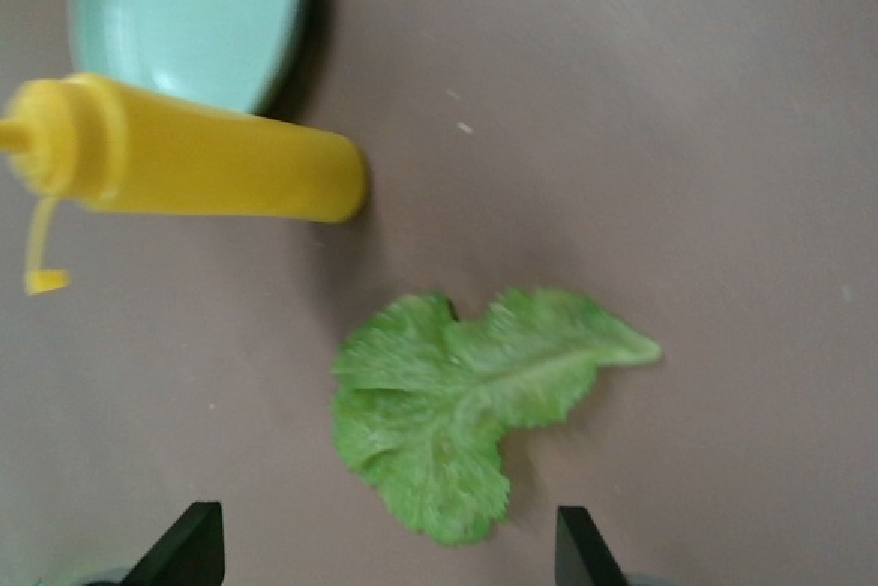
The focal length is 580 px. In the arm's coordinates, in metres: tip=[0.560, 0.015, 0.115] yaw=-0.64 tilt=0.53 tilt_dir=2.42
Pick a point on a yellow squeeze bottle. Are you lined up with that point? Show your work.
Yellow squeeze bottle: pixel (110, 146)
Where the gripper would land: (524, 429)
Offset right in the picture ≈ -0.097 m
Offset up in the picture ≈ 0.111 m
Picture right, in the arm's axes = (cos(yaw), sin(yaw)) = (cos(-0.64), sin(-0.64)) = (0.802, -0.597)
Picture up, in the arm's axes = (-sin(yaw), cos(yaw)) = (0.597, 0.802)
Move = offset right · picture right + offset up · picture up = -0.097 · (0.802, -0.597) + 0.111 · (0.597, 0.802) = (-0.012, 0.147) m
New position = tip + move = (0.560, 0.015) + (-0.012, 0.147) = (0.548, 0.162) m
Distance to move = √((-0.012)² + 0.147²) = 0.147 m
Lined up (within 0.02 m)? 0.147 ≥ 0.02, so no
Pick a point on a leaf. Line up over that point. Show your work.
Leaf: pixel (434, 386)
Where the gripper would land: (524, 429)
Offset right in the picture ≈ -0.047 m
Offset up in the picture ≈ 0.014 m
Picture right, in the arm's axes = (cos(yaw), sin(yaw)) = (cos(-0.64), sin(-0.64)) = (0.802, -0.597)
Picture up, in the arm's axes = (-sin(yaw), cos(yaw)) = (0.597, 0.802)
Move = offset right · picture right + offset up · picture up = -0.047 · (0.802, -0.597) + 0.014 · (0.597, 0.802) = (-0.029, 0.039) m
New position = tip + move = (0.560, 0.015) + (-0.029, 0.039) = (0.531, 0.054) m
Distance to move = √((-0.029)² + 0.039²) = 0.049 m
Lined up before the move (within 0.02 m)? 0.049 ≥ 0.02, so no
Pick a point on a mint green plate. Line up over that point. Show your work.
Mint green plate: pixel (197, 23)
Where the gripper would land: (524, 429)
Offset right in the picture ≈ -0.215 m
Offset up in the picture ≈ 0.222 m
Picture right, in the arm's axes = (cos(yaw), sin(yaw)) = (cos(-0.64), sin(-0.64)) = (0.802, -0.597)
Picture up, in the arm's axes = (-sin(yaw), cos(yaw)) = (0.597, 0.802)
Move = offset right · picture right + offset up · picture up = -0.215 · (0.802, -0.597) + 0.222 · (0.597, 0.802) = (-0.040, 0.306) m
New position = tip + move = (0.560, 0.015) + (-0.040, 0.306) = (0.520, 0.321) m
Distance to move = √((-0.040)² + 0.306²) = 0.309 m
Lined up before the move (within 0.02 m)? 0.309 ≥ 0.02, so no
